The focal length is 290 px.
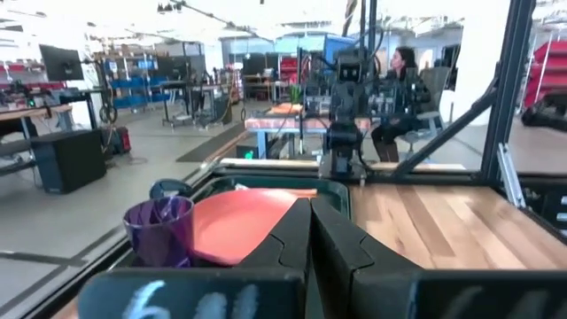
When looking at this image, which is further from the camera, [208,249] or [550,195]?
[550,195]

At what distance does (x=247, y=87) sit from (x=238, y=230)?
5232 millimetres

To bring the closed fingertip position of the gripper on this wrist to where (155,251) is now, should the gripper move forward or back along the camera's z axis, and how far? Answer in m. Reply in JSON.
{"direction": "forward", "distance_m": 0.267}

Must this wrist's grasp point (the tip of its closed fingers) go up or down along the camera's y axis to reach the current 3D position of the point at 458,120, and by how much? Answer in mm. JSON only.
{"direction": "up", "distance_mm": 124}

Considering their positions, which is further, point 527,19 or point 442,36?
point 442,36

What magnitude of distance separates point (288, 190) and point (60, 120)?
3.94 meters

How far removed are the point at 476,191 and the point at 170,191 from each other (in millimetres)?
740

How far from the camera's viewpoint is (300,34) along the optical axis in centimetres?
532.0

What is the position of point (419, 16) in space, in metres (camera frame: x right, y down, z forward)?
(2.070, -2.257, 4.396)

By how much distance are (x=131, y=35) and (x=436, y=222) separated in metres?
6.07

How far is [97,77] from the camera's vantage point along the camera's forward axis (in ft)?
14.16

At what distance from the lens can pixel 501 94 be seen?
0.65 metres

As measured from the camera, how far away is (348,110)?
1.894ft

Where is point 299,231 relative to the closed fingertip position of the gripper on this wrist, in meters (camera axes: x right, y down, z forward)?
(-0.006, -0.001, -0.034)

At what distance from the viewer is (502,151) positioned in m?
0.67

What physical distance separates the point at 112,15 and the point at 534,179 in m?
6.12

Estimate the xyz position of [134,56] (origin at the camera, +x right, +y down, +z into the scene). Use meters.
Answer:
(-2.685, -1.883, 5.052)

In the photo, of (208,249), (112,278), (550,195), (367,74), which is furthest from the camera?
(550,195)

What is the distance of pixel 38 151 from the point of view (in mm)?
2868

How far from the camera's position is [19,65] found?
149.19 inches

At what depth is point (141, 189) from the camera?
301.5 cm

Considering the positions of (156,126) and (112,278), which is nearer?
(112,278)

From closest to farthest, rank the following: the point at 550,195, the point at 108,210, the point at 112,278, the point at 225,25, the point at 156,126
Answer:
the point at 112,278, the point at 550,195, the point at 108,210, the point at 225,25, the point at 156,126

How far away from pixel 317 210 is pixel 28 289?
2260 millimetres

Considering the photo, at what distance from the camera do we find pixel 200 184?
0.74m

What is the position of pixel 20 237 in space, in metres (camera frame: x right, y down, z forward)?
(-2.033, 0.573, 2.183)

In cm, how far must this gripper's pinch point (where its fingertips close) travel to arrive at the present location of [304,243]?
4.1
